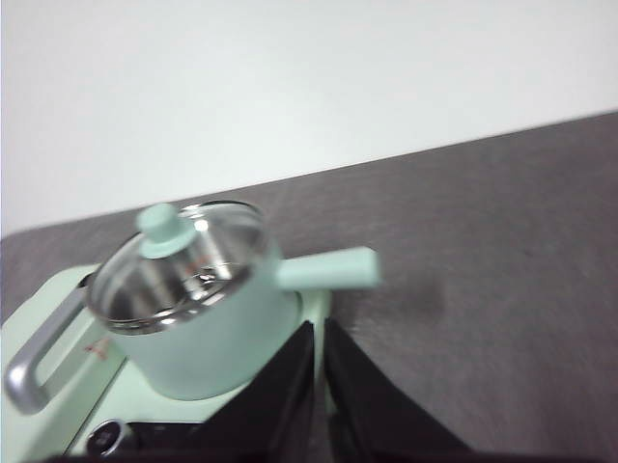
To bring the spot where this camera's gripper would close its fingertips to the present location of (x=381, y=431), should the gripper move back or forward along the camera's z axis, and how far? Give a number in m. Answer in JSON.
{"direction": "back", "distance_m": 0.053}

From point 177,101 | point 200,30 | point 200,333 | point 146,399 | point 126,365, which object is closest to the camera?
point 200,333

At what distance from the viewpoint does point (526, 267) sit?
16.99 inches

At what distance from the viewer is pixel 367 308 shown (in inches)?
17.82

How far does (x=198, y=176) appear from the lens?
0.826m

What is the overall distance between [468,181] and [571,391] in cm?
32.5

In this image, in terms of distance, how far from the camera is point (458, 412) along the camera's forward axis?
0.333 m

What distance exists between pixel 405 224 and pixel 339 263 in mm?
244

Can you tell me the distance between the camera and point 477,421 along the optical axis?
324mm

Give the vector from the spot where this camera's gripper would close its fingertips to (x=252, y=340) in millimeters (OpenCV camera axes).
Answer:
(-51, 57, 215)

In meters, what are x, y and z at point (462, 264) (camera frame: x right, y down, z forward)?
(0.154, 0.037, 0.463)

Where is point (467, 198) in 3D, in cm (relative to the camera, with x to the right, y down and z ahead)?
(19.4, -4.1, 56.0)

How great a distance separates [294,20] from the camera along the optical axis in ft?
2.093

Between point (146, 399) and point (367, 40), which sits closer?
point (146, 399)

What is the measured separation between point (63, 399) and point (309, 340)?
331 millimetres

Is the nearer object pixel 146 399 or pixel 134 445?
pixel 134 445

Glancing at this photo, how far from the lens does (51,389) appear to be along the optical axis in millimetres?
352

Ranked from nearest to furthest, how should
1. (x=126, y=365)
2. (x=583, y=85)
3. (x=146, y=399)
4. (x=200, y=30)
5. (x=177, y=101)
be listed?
(x=146, y=399)
(x=126, y=365)
(x=583, y=85)
(x=200, y=30)
(x=177, y=101)

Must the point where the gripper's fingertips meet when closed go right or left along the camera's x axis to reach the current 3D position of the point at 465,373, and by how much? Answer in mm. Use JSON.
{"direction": "right", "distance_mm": 121}

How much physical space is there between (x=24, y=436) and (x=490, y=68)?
2.212 feet

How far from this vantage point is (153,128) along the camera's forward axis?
31.02 inches

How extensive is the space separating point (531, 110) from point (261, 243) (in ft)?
1.664

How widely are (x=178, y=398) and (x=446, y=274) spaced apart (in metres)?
0.284

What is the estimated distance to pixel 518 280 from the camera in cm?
42.2

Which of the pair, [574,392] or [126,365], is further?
[126,365]

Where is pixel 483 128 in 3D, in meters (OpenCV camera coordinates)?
(0.257, -0.157, 0.674)

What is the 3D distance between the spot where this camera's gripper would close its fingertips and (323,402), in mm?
280
